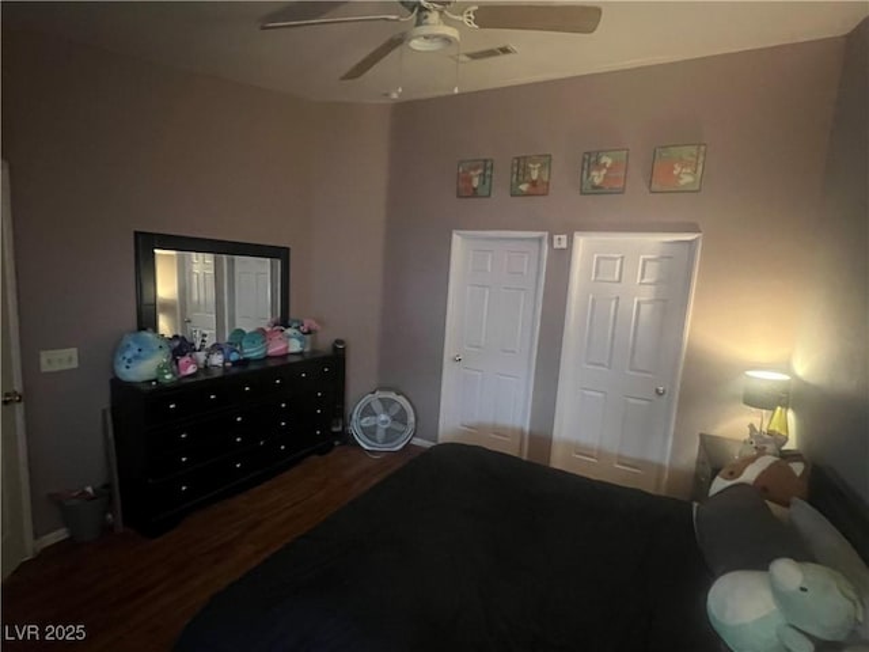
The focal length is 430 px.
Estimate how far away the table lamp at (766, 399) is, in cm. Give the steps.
Edge pixels: (766, 369), (766, 431)
True size ≈ 34.1 cm
Size in the image = 431 - 369 = 62 px
Distance = focal length · true size / size in the image = 430 · 34.1 / 62 = 236.5 cm
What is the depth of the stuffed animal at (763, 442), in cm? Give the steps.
Edge pixels: (743, 441), (787, 441)
True size ≈ 21.7 cm
Size in the image = 787 - 743 = 44 px
Distance = focal length · true size / size in the image = 430 · 21.7 / 44 = 212.1 cm
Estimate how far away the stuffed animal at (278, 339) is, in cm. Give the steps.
Edge pixels: (276, 326), (276, 356)
True size ≈ 23.7 cm
Size in the image = 356 - 326 = 30 px
Distance = focal length · true size / size in the image = 430 · 23.7 / 30 = 339.7 cm
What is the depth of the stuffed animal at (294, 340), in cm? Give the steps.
Edge pixels: (295, 328), (295, 353)
True size ≈ 20.5 cm
Size in the image = 353 - 328 = 25 px
Distance = focal length · true size / size in the image = 430 · 20.5 / 25 = 352.6 cm
